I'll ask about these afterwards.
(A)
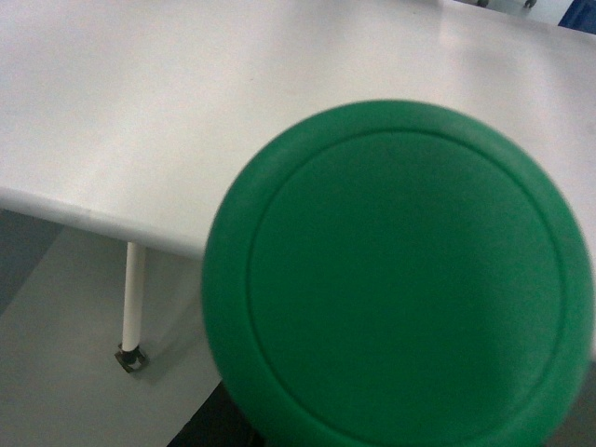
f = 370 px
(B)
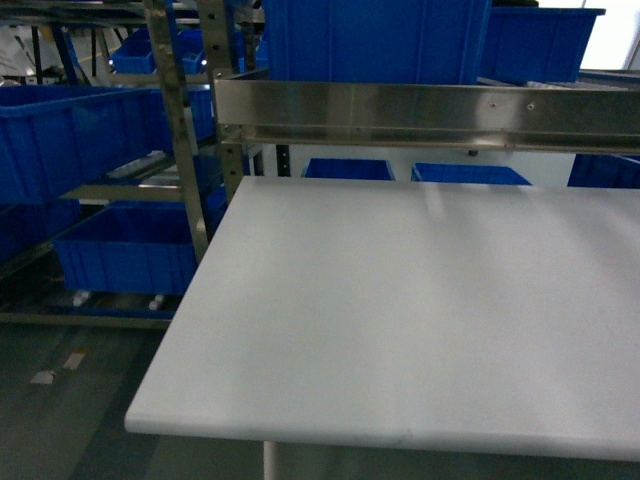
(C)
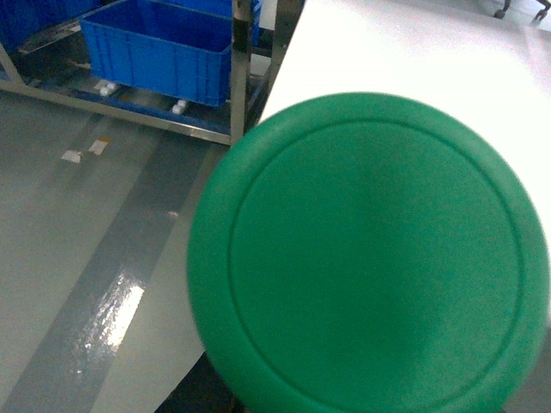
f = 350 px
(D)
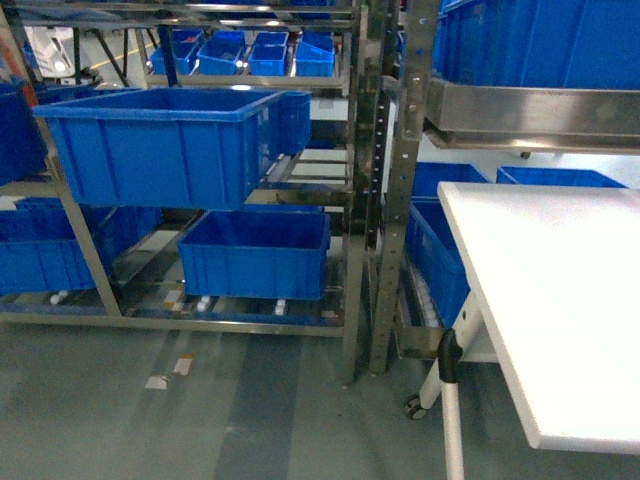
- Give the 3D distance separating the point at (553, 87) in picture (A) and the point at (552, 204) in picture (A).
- About 525 millimeters
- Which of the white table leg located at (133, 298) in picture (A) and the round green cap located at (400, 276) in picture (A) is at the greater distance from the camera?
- The white table leg
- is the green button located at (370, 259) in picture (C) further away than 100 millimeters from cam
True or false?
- False
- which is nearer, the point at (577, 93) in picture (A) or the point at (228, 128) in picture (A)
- The point at (228, 128) in picture (A)
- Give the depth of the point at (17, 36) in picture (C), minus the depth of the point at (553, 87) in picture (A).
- 645 millimeters
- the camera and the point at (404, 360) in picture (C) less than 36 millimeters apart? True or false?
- False
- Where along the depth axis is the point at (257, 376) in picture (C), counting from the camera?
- About 68 millimeters
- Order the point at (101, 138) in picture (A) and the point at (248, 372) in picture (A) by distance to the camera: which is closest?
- The point at (248, 372) in picture (A)
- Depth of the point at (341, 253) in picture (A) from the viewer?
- About 67 millimeters
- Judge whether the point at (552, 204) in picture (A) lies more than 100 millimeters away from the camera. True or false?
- False
